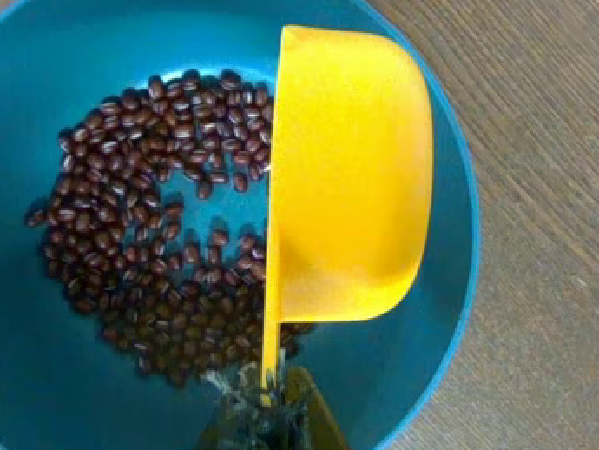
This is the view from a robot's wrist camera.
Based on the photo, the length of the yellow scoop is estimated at 57 mm.
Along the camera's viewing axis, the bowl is 189 mm out.
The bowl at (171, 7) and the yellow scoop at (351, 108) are 108 mm apart.
